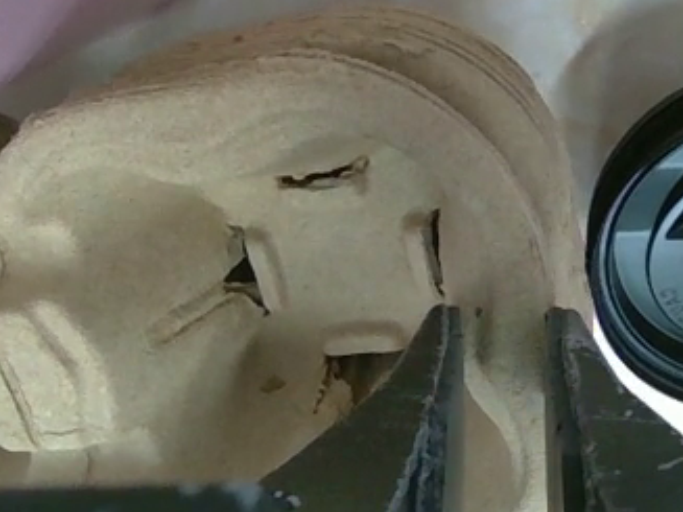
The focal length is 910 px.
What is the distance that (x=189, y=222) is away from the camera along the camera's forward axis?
0.190 m

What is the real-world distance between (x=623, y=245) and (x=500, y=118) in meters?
0.090

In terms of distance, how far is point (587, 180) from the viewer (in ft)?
0.809

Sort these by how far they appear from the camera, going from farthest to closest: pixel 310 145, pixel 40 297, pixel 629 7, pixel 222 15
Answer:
pixel 222 15 → pixel 629 7 → pixel 40 297 → pixel 310 145

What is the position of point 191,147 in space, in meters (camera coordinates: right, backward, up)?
(-0.024, -0.155, 0.018)

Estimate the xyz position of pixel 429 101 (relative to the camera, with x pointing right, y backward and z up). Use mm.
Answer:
(14, -140, 24)

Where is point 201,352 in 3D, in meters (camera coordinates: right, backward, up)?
(-0.027, -0.192, -0.019)

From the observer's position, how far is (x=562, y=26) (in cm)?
23.1

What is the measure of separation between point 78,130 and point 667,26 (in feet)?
0.492

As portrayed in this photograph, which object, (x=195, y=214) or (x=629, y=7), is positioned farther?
(x=629, y=7)

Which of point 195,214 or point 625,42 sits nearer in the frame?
point 195,214

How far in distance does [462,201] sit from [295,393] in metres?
0.080

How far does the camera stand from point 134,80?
159 mm

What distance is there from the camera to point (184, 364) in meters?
0.190

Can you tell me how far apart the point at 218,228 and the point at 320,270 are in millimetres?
23

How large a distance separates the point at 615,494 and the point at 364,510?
0.021m

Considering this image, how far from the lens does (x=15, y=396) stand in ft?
0.608

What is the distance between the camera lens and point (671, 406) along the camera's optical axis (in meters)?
0.272

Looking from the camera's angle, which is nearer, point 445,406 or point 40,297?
point 445,406

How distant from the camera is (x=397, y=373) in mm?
115

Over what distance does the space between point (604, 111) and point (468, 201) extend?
4.43 inches

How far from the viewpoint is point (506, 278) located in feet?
0.479

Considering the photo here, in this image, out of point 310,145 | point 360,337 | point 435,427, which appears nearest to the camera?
point 435,427
